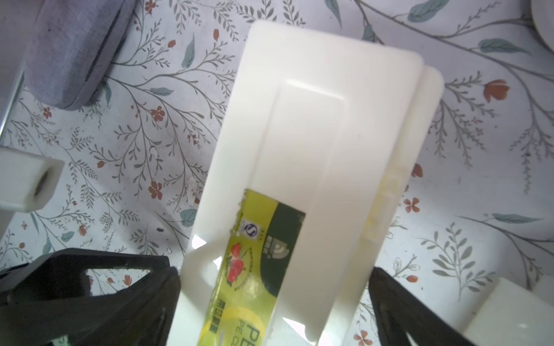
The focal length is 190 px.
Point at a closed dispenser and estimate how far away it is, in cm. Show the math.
Position in the image: (315, 134)
Opposite edges: (207, 175), (388, 227)
Size in pixels = √((388 − 207)² + (227 − 175)²) = 188 px
Real size ≈ 8.7 cm
Depth = focal length × real size ÷ size in pixels = 190 × 8.7 ÷ 188 = 8.8 cm
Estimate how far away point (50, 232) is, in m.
0.246
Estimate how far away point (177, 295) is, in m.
0.095
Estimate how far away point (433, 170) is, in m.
0.152
